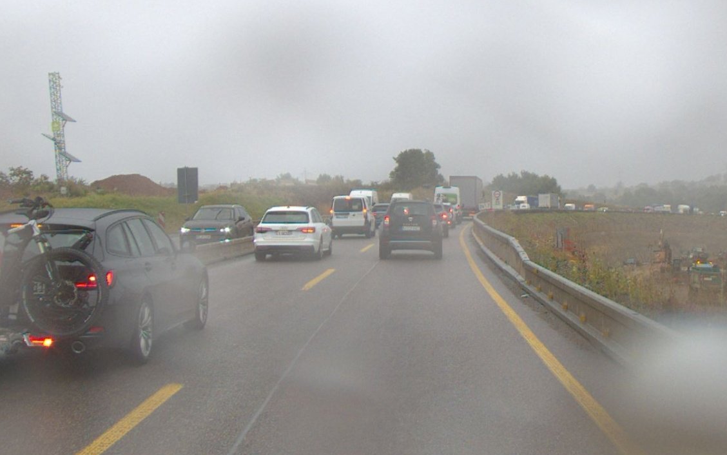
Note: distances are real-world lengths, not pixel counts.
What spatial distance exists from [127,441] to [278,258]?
20.2 metres

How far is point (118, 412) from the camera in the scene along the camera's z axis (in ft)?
27.9

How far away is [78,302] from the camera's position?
27.4 feet

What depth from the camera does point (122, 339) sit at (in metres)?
8.76

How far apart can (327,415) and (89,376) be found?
2136 millimetres

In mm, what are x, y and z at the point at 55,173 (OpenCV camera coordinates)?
(-2448, -406, 8445)

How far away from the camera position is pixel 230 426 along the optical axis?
7.51 metres

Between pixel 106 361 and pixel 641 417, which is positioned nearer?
pixel 641 417

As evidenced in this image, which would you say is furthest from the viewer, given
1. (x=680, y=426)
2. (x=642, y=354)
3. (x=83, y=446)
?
(x=642, y=354)

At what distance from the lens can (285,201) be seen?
27.2 metres

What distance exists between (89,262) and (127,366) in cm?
90

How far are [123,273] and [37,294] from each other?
0.73 meters

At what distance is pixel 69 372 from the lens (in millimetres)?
8339

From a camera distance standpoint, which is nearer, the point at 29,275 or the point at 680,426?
the point at 680,426

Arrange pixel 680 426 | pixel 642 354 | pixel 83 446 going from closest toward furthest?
pixel 680 426, pixel 83 446, pixel 642 354

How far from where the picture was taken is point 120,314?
8550 millimetres

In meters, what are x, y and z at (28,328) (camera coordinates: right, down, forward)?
(-2.57, 0.73, 8.18)

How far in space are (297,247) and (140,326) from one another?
1819cm

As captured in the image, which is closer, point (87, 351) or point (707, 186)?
point (707, 186)

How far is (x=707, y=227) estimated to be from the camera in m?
7.95

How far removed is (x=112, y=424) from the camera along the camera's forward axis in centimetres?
859

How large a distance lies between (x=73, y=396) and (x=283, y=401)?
1753 mm

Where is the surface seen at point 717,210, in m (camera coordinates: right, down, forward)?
(2.72, -0.12, 7.88)
